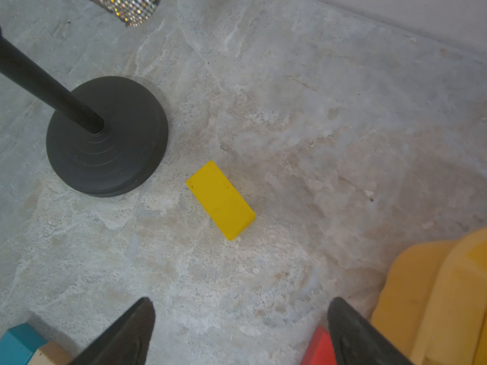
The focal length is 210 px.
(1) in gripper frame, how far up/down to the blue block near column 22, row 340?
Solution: 0.088 meters down
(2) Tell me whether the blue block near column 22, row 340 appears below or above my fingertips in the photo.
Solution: Below
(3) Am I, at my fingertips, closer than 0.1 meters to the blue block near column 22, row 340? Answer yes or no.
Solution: No
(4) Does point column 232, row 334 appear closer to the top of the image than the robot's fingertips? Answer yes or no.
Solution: No
